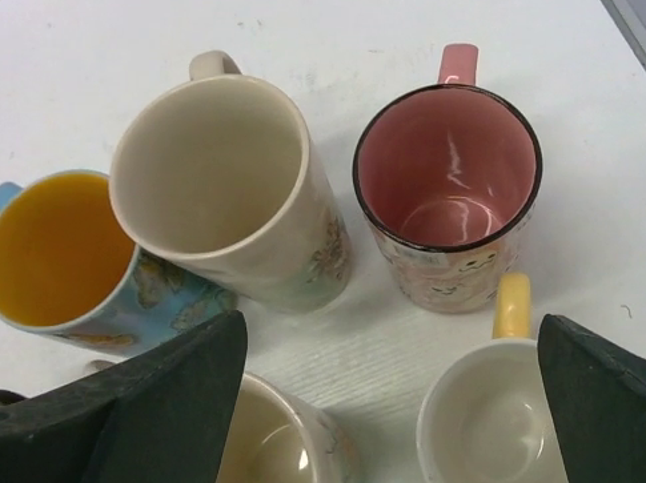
> Is the pink ghost mug near [448, 159] within 1.3 inches of the gripper's line of approach? (Y/N)
N
> What's the distance between the gripper's fingertips and the cream mug near [220, 188]?
7.4 inches
> What distance separates the yellow handle near [513, 318] from the camera?
9.4 inches
> In this picture, the yellow handle near [513, 318] is left of the gripper or right?
right
